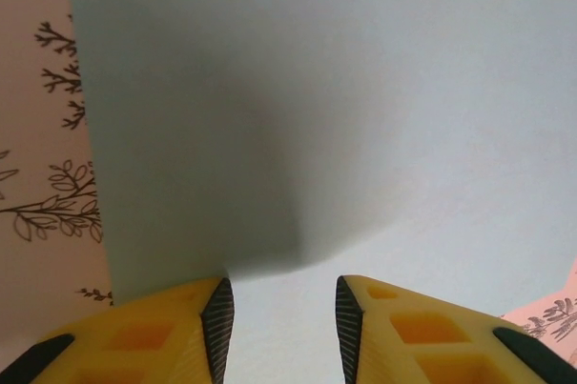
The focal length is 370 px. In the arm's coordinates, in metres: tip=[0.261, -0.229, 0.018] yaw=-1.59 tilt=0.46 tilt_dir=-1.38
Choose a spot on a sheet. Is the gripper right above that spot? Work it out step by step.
Sheet: pixel (330, 98)
Where the gripper would land: (273, 279)
Gap right in the picture ≈ 0.015 m
Gap up in the picture ≈ 0.046 m
Picture right, in the arm's axes = (cos(yaw), sin(yaw)) = (cos(-1.59), sin(-1.59)) = (-0.019, -1.000)
Picture up, in the arm's axes = (-sin(yaw), cos(yaw)) = (1.000, -0.019)
Move = gap right * picture right + gap up * picture up = 0.015 * (-0.019, -1.000) + 0.046 * (1.000, -0.019) = (0.046, -0.016) m
New position = tip + move = (0.261, -0.229) + (0.046, -0.016) = (0.307, -0.245) m
Distance to move = sqrt(0.046^2 + (-0.016)^2) = 0.049 m
Lined up (within 0.02 m)? 0.049 >= 0.02, so no
